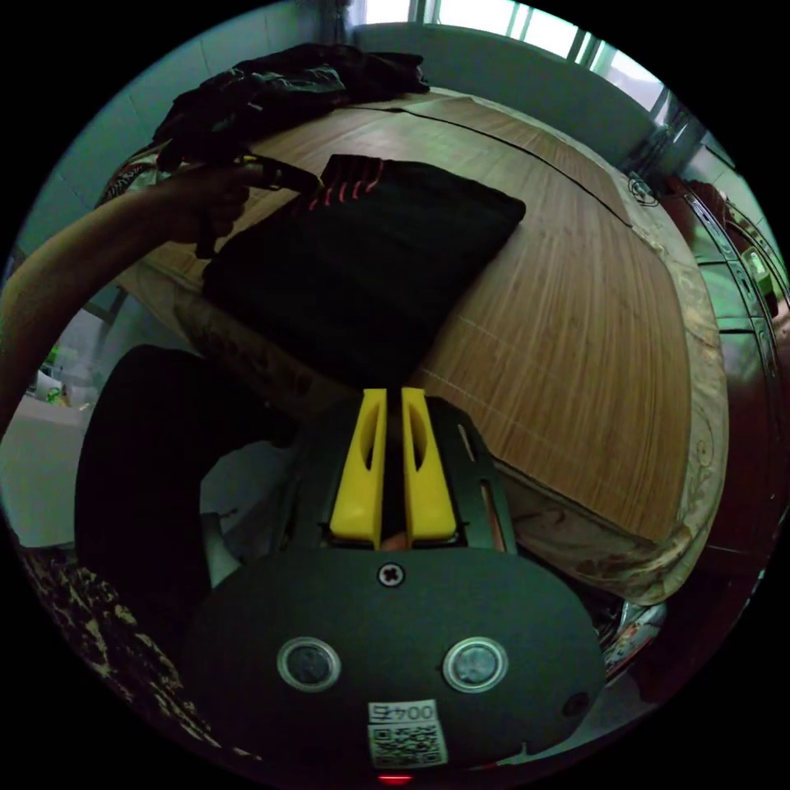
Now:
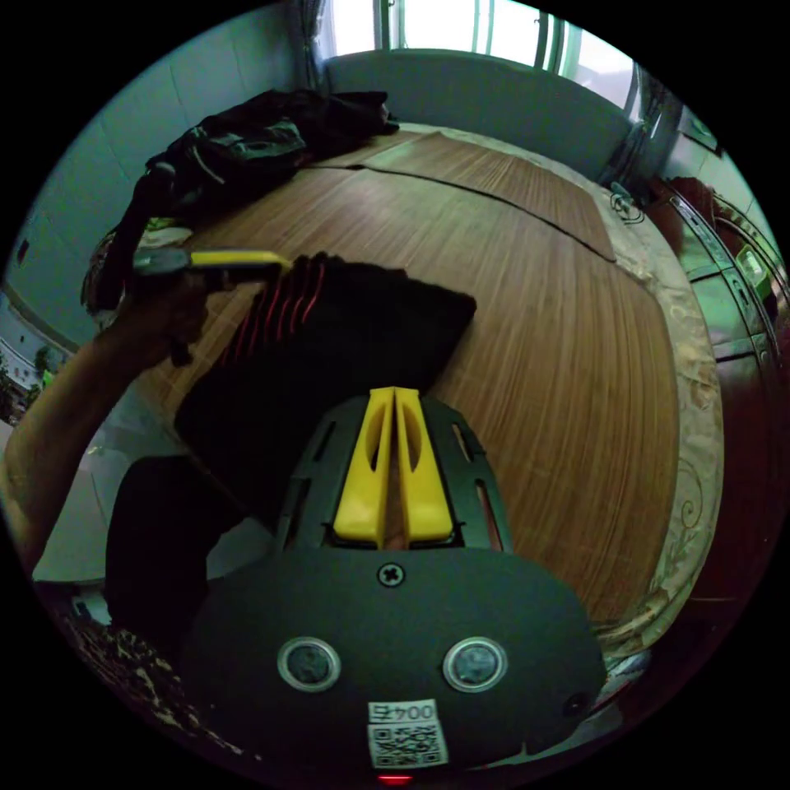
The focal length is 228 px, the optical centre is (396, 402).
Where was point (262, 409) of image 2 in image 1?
[322, 249]
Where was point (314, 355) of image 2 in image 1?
[382, 214]
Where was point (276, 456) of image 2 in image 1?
[338, 287]
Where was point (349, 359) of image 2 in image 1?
[418, 220]
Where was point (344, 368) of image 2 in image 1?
[414, 224]
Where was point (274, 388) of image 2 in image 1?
[337, 233]
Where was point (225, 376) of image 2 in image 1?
[275, 228]
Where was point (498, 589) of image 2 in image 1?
on the gripper
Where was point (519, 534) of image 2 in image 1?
[583, 410]
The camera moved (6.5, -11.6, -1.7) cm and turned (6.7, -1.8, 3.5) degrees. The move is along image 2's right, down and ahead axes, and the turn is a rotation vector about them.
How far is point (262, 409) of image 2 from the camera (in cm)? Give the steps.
Match in image 1: (322, 249)
Lens distortion: too large to triangulate
Depth by eye ~ 20.3 cm
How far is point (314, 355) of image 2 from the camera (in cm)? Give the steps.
Match in image 1: (382, 214)
Lens distortion: too large to triangulate
Depth by eye ~ 22.2 cm
